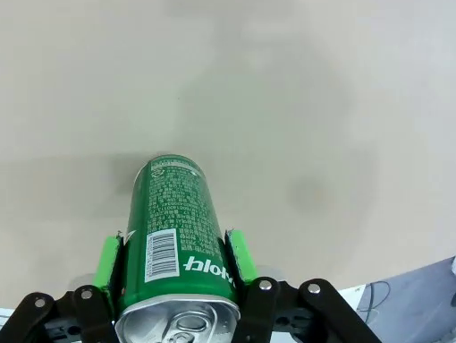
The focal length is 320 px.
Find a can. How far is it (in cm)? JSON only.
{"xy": [178, 306], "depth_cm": 10.5}
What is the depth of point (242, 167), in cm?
22.9
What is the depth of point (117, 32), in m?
0.19
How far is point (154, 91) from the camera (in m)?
0.21
